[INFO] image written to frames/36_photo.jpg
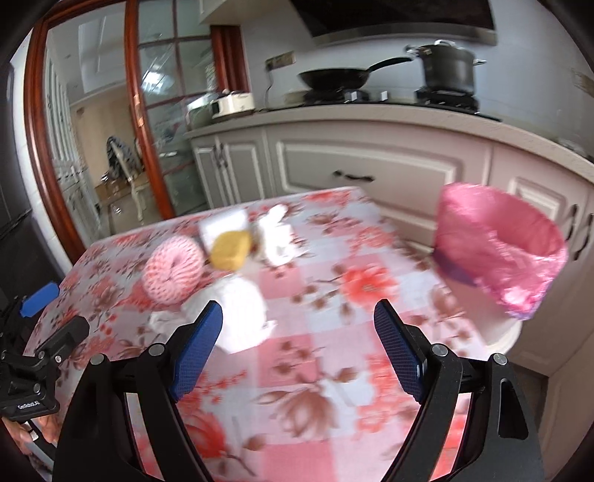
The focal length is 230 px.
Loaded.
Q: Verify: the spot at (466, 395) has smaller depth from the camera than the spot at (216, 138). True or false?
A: true
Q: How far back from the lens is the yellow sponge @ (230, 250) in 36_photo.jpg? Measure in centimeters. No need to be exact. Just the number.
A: 31
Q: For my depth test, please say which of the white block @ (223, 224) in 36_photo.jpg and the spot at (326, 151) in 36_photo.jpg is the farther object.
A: spot at (326, 151) in 36_photo.jpg
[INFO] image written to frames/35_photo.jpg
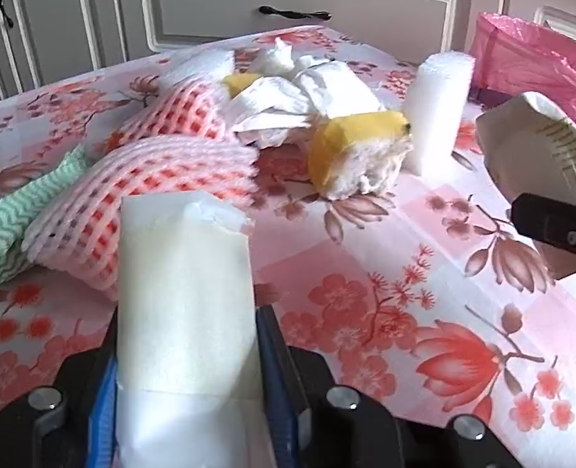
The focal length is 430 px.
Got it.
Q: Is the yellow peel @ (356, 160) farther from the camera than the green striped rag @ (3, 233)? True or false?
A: true
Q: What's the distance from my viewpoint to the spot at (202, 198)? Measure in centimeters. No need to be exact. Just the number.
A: 12
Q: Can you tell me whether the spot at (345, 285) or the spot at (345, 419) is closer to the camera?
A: spot at (345, 419)
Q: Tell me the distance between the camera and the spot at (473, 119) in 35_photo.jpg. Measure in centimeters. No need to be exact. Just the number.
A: 40
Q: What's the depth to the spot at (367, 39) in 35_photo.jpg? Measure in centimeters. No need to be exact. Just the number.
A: 69
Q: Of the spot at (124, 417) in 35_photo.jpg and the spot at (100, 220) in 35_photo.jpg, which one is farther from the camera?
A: spot at (100, 220) in 35_photo.jpg
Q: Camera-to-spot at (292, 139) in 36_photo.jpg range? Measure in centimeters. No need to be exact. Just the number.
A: 71
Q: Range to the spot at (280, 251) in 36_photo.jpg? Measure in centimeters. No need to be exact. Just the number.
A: 30
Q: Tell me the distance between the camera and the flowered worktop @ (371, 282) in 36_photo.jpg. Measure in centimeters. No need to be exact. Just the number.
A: 27
